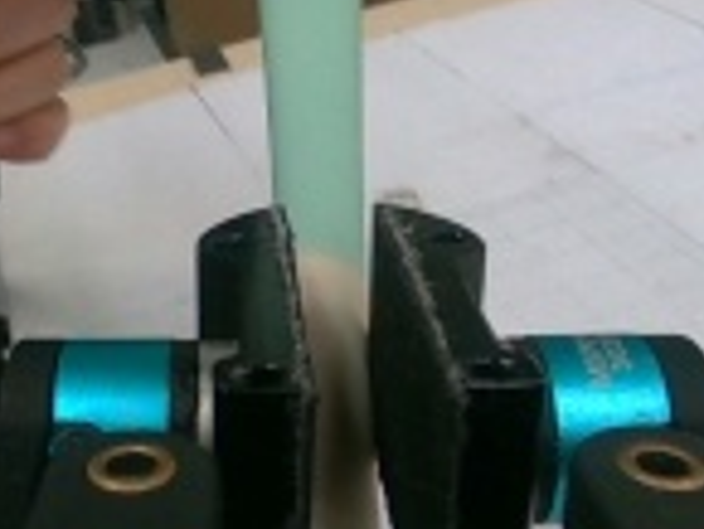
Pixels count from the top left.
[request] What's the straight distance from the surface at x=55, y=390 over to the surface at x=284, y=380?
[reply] approx. 19 mm
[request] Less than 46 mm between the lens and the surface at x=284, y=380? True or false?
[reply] false
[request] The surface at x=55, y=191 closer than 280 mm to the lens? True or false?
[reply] false
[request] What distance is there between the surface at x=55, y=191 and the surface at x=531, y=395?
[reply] approx. 451 mm
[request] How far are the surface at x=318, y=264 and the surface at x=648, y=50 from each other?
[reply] approx. 480 mm
